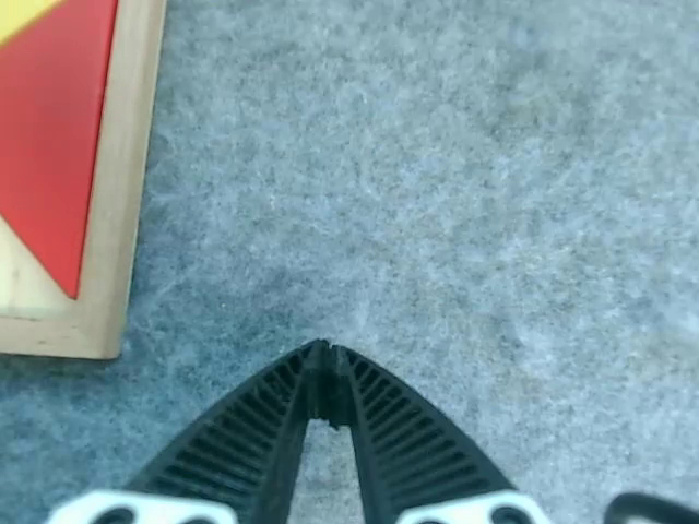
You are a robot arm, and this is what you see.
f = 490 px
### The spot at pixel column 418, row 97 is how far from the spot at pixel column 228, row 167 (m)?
~0.060 metres

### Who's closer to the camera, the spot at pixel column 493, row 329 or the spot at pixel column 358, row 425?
The spot at pixel column 358, row 425 is closest.

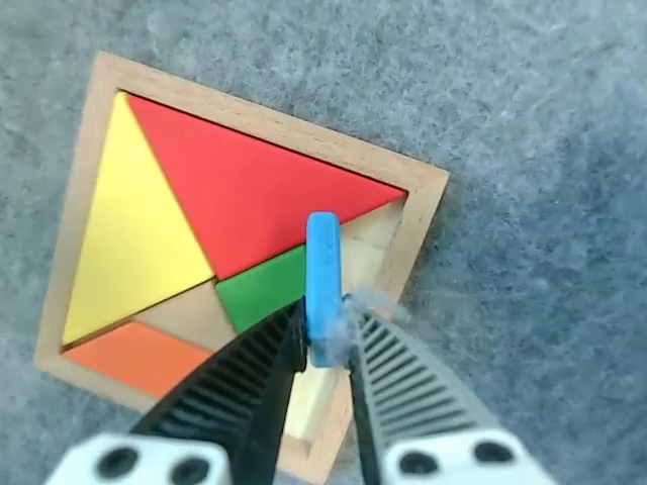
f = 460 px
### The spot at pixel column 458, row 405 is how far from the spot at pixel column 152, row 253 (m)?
~0.116 metres

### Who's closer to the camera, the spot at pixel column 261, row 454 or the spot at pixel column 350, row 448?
The spot at pixel column 261, row 454 is closest.

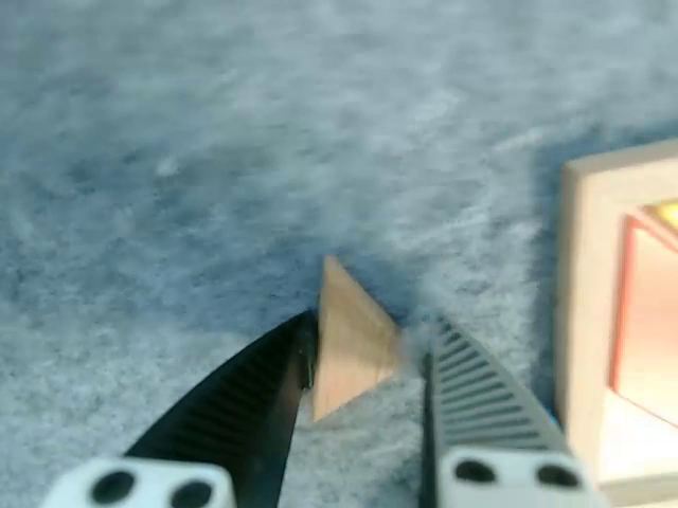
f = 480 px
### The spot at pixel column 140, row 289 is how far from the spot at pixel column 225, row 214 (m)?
~0.030 metres

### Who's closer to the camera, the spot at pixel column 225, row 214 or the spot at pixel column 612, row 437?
The spot at pixel column 225, row 214 is closest.

